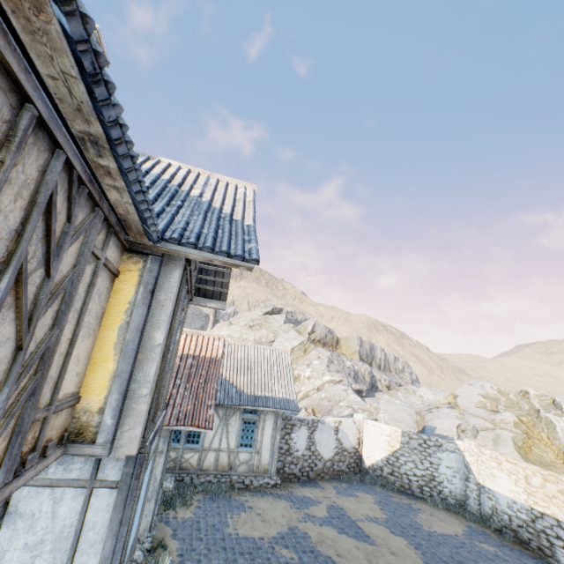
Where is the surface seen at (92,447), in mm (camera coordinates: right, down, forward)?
(-2498, 2184, 3727)

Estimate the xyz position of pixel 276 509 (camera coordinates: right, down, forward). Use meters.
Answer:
(-0.23, 9.07, 11.23)

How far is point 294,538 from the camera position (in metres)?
9.53

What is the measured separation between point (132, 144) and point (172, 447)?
541 inches

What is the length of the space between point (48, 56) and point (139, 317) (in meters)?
3.33

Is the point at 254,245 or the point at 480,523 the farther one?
the point at 480,523

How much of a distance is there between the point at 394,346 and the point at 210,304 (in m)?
79.9

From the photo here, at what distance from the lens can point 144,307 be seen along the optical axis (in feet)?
14.2

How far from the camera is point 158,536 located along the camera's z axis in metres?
8.66

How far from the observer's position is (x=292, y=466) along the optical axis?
14.3 meters

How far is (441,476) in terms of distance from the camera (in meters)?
14.3

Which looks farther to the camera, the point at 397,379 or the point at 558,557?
the point at 397,379

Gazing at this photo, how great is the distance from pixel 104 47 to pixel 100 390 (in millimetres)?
7983

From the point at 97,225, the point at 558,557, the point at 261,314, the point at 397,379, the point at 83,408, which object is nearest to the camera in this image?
the point at 97,225

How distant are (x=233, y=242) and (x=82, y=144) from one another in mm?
2788

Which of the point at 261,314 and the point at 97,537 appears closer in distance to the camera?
the point at 97,537

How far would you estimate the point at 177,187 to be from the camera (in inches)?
240

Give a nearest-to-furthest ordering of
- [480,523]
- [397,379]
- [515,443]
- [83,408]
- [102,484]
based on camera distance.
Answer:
[83,408]
[102,484]
[480,523]
[515,443]
[397,379]

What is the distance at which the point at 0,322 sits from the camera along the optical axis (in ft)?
6.72

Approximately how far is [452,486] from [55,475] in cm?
1702

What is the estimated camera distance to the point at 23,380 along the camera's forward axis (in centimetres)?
242

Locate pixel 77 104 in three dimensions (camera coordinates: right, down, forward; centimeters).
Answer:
(-137, -119, 189)

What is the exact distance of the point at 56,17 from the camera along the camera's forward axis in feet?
4.92
